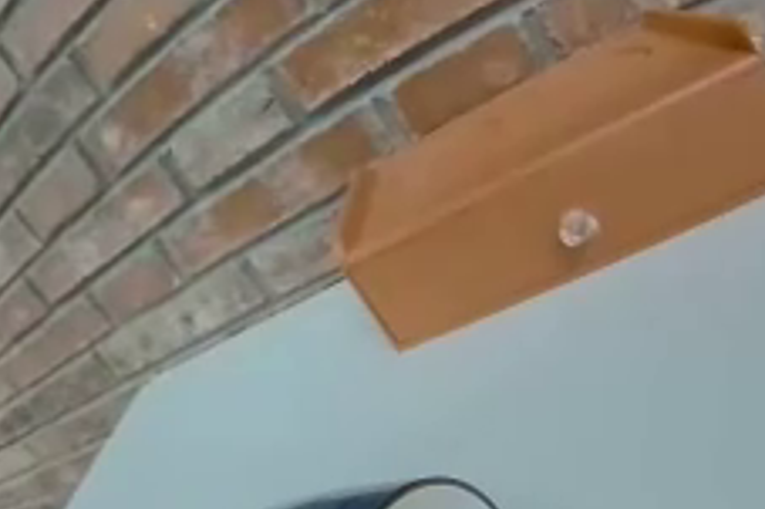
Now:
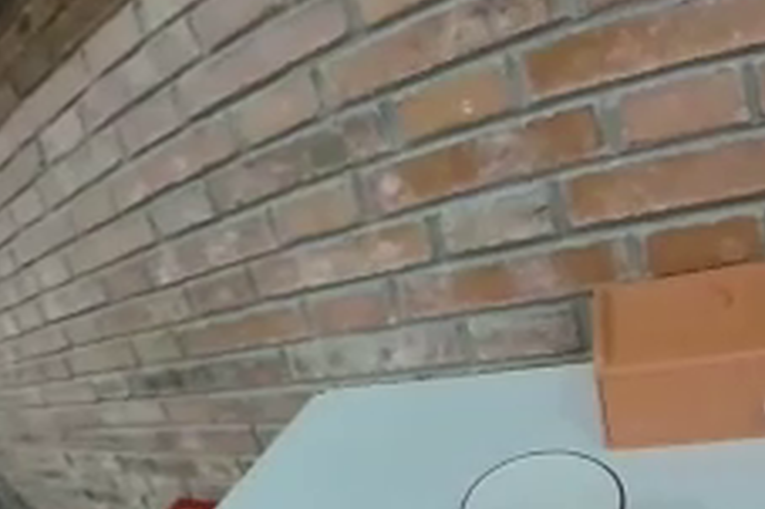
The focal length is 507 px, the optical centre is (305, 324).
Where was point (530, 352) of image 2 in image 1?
[325, 268]
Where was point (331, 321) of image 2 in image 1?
[124, 305]
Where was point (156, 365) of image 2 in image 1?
[1, 408]
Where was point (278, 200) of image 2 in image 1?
[20, 196]
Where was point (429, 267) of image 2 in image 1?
[186, 212]
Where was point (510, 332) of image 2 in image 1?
[296, 252]
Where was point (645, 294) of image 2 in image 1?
[409, 157]
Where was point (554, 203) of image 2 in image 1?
[279, 92]
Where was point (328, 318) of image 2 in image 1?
[119, 302]
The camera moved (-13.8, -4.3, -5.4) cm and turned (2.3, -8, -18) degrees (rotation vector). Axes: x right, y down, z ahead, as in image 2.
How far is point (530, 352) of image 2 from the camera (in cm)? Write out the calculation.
Match in image 1: (325, 268)
Lens distortion: too large to triangulate
Estimated depth ~ 49.4 cm
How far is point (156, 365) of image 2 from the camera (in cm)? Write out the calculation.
Match in image 1: (1, 408)
Lens distortion: too large to triangulate
Estimated depth ~ 81.1 cm
